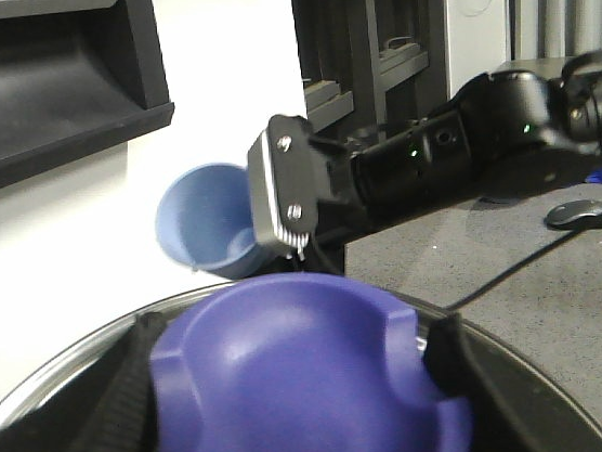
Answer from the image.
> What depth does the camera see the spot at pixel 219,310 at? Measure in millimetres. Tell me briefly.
The z-distance from the camera to the spot at pixel 219,310 is 100 mm.
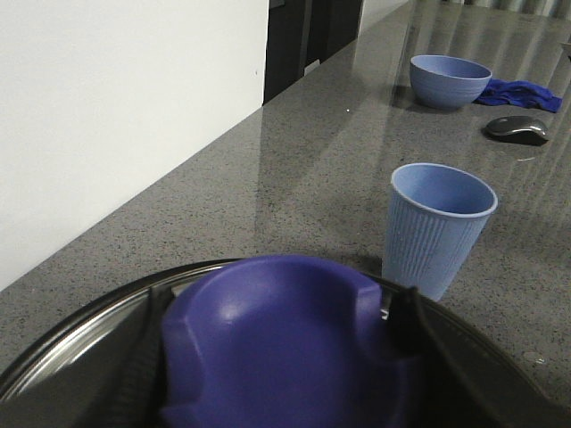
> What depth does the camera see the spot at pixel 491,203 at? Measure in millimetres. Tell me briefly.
The z-distance from the camera to the spot at pixel 491,203 is 340 mm.
